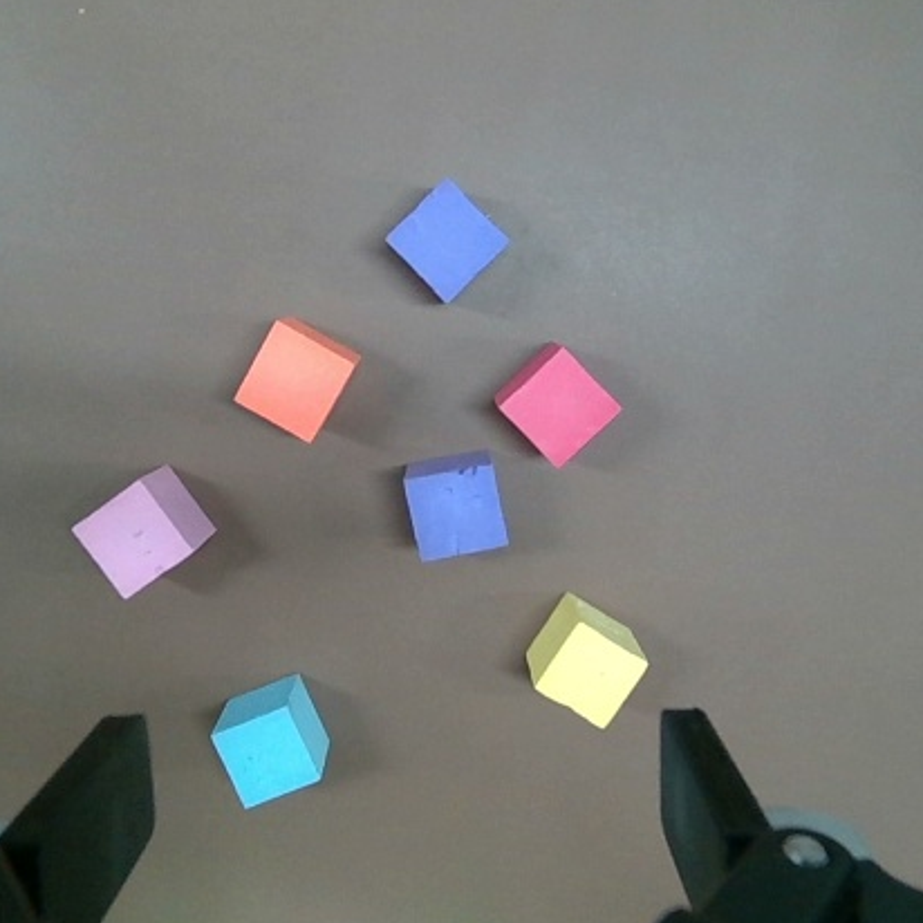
**Question:** If you use the blue cube at (455, 514) as a reference, is the orange block at (292, 386) on the left or the right in the photo?
[A] left
[B] right
**Answer:** A

**Question:** Please state whether the orange block at (292, 386) is down or up from the blue block at (446, 240) in the image frame.
[A] up
[B] down
**Answer:** B

**Question:** Please say whether the blue block at (446, 240) appears left or right of the orange block at (292, 386) in the photo.
[A] left
[B] right
**Answer:** B

